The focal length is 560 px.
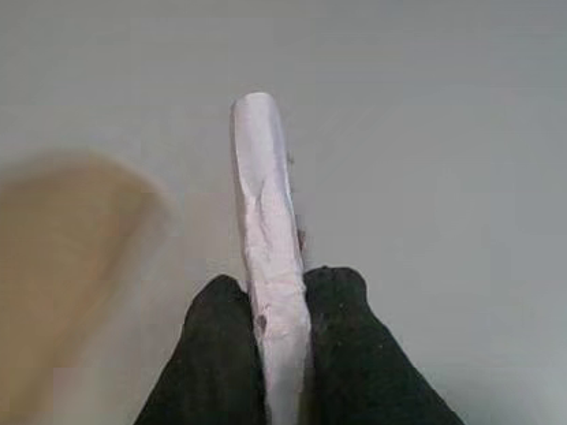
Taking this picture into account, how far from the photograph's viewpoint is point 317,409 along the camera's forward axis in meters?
0.08

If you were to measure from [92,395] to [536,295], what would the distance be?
11.1cm

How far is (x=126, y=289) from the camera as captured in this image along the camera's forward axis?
152 mm

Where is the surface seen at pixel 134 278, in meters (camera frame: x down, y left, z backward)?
(0.019, 0.043, -0.155)

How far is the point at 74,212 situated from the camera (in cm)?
17.6

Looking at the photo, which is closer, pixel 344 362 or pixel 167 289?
pixel 344 362

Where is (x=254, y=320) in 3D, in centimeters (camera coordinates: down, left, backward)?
(1.7, 0.4, -8.4)

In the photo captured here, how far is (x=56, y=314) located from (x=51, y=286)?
0.037 feet

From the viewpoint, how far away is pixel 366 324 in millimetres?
77

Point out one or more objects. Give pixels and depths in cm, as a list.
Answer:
- white paper scrap (263, 224): 10.0 cm

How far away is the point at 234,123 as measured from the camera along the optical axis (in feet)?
0.41

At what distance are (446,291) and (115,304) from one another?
8.7cm

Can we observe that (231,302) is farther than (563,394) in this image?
No

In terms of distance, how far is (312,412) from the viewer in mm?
75

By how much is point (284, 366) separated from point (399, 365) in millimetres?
17

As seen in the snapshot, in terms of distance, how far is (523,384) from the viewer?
12.2 cm

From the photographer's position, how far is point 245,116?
0.12m

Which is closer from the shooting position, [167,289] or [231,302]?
[231,302]
